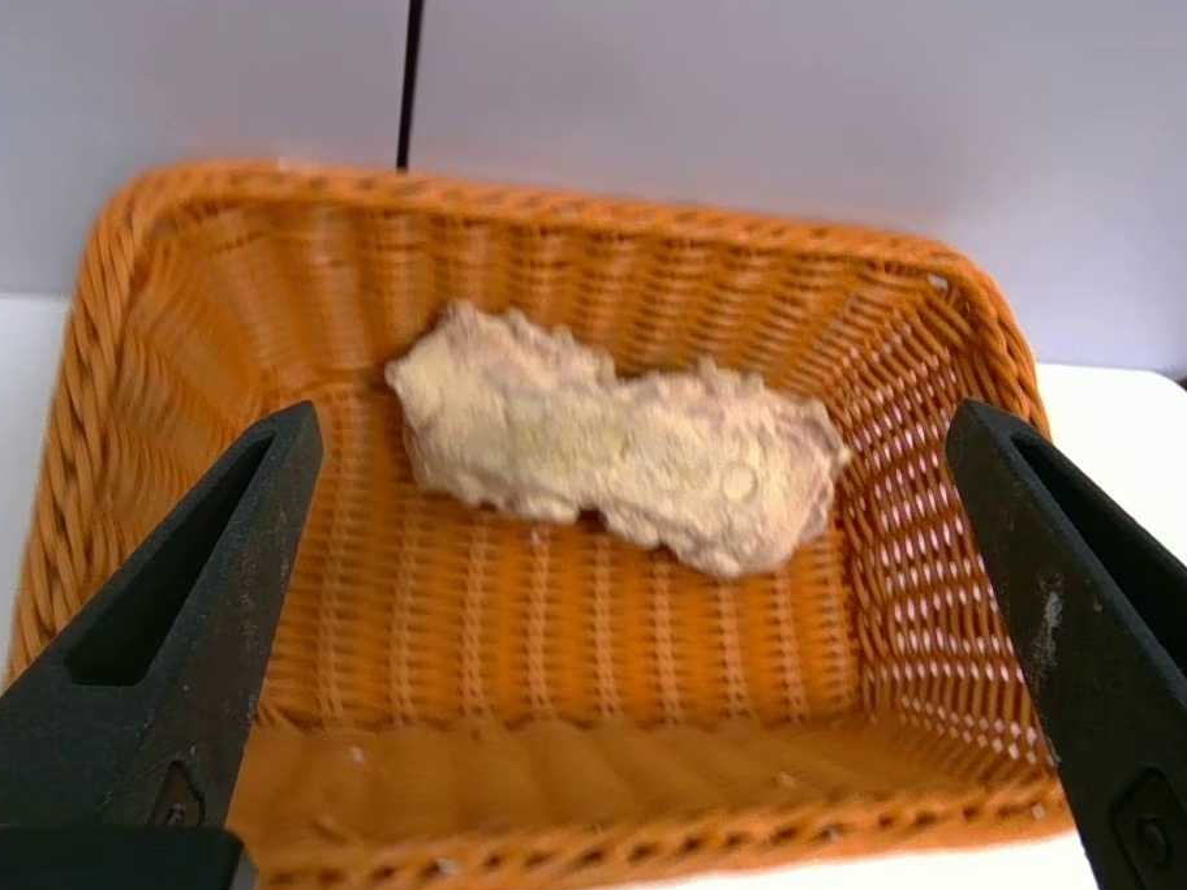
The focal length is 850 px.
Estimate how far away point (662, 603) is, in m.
0.309
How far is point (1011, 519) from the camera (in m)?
0.103
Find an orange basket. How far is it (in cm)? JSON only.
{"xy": [566, 717], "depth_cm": 28.7}
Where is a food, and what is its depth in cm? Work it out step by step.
Position in the image: (699, 456)
Opposite edges: (385, 375), (830, 501)
Size in pixels = √((830 - 385)² + (501 - 375)²) = 462 px
Real size ≈ 15.5 cm
Distance from the camera = focal length · real size / size in pixels = 850 · 15.5 / 462 = 28.5 cm
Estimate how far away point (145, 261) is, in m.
0.238
